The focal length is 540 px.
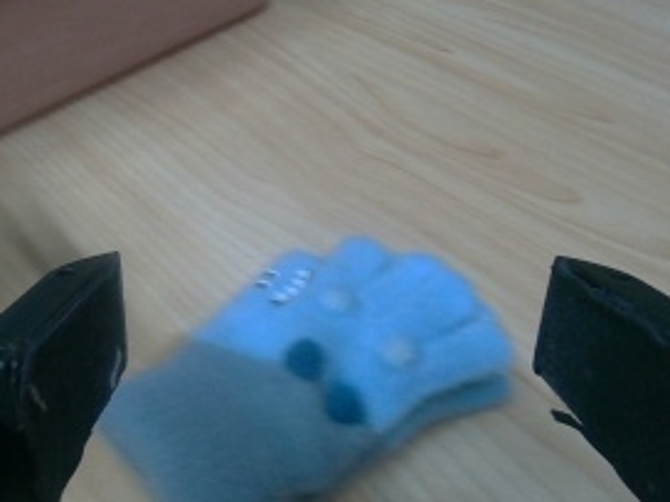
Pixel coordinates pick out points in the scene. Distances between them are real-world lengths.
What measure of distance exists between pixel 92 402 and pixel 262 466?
0.092m

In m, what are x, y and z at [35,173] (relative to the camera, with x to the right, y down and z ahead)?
(-0.152, -0.040, 0.257)

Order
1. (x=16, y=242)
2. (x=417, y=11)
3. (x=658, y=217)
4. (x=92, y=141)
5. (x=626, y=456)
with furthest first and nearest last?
(x=417, y=11) → (x=92, y=141) → (x=658, y=217) → (x=16, y=242) → (x=626, y=456)

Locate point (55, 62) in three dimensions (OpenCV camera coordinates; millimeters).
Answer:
(-149, -101, 272)

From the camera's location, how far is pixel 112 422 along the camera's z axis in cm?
16.4

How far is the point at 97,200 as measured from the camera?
0.808 feet

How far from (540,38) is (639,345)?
0.317 meters

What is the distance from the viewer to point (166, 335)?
0.664 ft

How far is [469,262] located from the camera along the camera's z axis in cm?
23.0

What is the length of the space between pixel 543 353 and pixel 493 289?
0.428 ft

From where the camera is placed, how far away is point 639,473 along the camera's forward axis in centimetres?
7.7

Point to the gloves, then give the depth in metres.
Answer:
(348,362), 0.182 metres

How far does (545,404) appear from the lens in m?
0.192

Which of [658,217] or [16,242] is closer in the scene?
[16,242]

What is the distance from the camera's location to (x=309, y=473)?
16.1cm

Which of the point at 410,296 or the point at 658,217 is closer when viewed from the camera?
the point at 410,296

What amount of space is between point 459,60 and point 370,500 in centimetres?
25.6

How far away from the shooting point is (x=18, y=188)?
250mm
